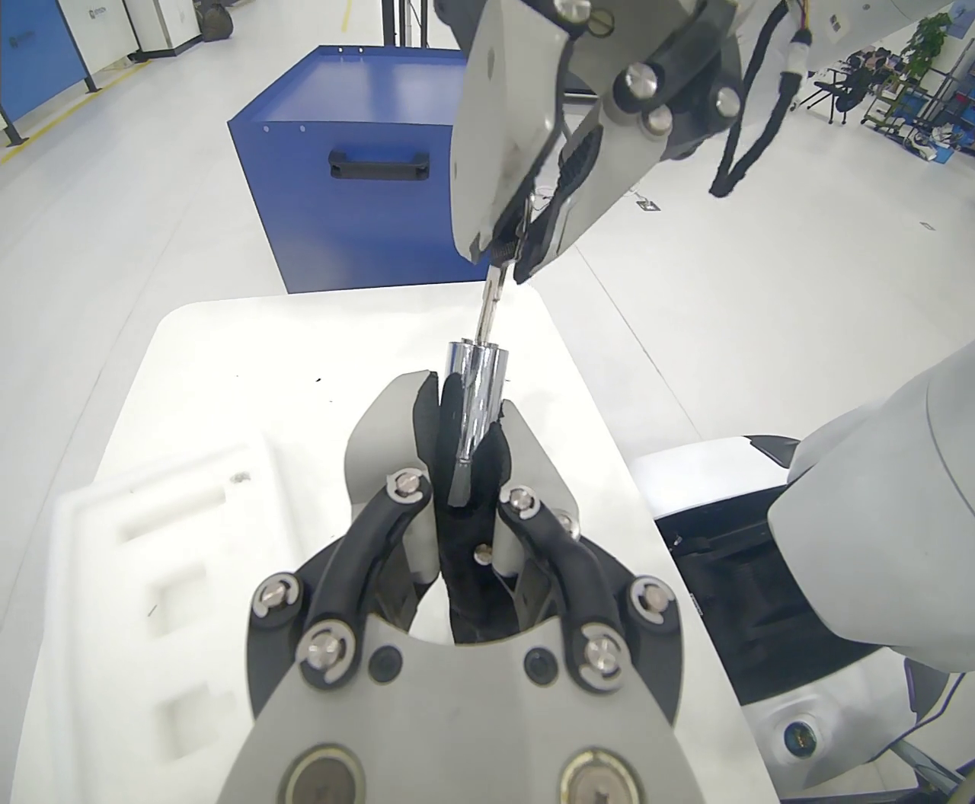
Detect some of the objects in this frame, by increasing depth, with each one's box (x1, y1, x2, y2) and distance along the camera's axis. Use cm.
- white foam tray: [45, 439, 303, 804], 30.3 cm
- blue metal cabinet: [229, 46, 487, 292], 50.3 cm

